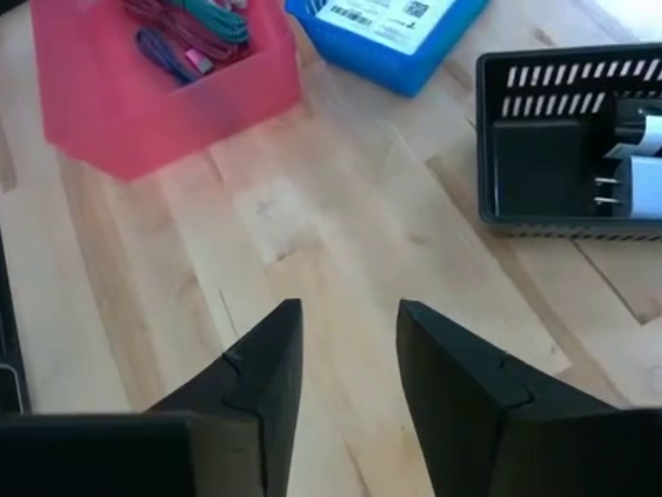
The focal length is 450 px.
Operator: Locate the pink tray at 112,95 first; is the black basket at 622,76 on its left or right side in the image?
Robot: right
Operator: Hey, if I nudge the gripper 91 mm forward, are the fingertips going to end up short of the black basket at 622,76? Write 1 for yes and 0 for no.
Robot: 1
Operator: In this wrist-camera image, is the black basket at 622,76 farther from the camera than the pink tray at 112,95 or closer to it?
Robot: closer
